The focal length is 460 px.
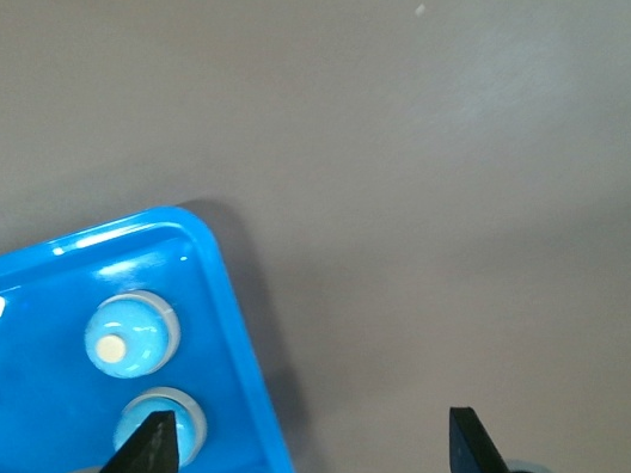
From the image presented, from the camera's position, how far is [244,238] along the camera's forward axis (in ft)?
1.15

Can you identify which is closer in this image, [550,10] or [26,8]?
[550,10]

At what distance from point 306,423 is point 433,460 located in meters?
0.10

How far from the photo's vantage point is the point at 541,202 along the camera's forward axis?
12.77 inches

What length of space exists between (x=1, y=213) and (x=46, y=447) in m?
0.19

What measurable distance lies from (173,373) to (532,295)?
0.28 m

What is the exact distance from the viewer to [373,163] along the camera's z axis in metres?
0.34

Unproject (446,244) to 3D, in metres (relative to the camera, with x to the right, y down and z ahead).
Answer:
(0.096, 0.006, 0.335)

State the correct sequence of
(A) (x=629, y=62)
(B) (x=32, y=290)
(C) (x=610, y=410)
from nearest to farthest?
(A) (x=629, y=62)
(C) (x=610, y=410)
(B) (x=32, y=290)

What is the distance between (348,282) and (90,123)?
225 millimetres

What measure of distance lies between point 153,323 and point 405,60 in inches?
10.19

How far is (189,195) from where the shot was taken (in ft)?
1.15

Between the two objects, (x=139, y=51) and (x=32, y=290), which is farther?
(x=32, y=290)

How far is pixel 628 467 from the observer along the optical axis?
1.105 feet

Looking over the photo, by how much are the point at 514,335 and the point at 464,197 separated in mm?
110

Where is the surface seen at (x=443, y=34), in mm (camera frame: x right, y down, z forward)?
(90, -142, 321)

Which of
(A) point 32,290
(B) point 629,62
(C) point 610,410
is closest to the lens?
(B) point 629,62

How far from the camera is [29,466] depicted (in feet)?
1.26

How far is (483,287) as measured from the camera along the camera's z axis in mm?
335

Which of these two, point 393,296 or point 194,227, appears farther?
point 393,296

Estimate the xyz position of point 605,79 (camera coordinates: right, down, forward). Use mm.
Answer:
(202, -110, 311)

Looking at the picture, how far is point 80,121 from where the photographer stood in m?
0.35

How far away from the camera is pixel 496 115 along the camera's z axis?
0.32 m
